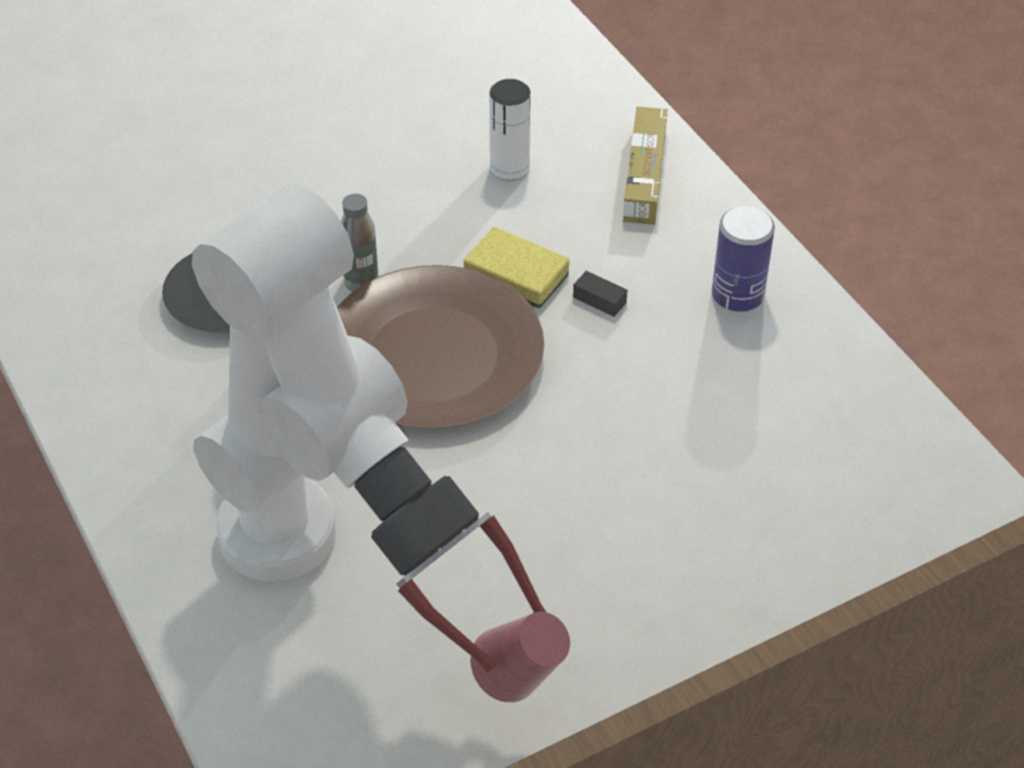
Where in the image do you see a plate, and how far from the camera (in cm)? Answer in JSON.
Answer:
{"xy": [448, 340], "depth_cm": 217.0}

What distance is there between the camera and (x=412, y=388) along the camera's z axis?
6.950 feet

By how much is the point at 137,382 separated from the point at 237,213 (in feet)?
1.01

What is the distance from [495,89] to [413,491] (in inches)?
29.82

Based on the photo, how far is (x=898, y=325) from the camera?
3269mm

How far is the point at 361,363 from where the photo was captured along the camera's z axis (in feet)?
5.61

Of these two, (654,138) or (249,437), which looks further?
(654,138)

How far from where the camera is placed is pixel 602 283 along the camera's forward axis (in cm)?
220.9

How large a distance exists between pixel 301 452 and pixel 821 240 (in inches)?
75.18

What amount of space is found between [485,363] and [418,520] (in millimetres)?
479

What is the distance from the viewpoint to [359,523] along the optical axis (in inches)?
78.33

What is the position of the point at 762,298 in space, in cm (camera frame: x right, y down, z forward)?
(30.8, -10.5, 220.6)

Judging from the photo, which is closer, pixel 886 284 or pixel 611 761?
pixel 611 761

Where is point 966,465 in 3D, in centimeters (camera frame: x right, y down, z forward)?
(51.8, 9.3, 204.6)

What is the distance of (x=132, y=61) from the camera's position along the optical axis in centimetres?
253.7

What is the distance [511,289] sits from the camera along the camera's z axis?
7.228 feet

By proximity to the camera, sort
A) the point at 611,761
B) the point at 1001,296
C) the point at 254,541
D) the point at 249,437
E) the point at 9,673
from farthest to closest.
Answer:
the point at 1001,296 → the point at 9,673 → the point at 254,541 → the point at 249,437 → the point at 611,761

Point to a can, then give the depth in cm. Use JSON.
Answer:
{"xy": [509, 128], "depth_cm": 229.9}

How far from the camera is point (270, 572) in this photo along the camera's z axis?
191.9cm
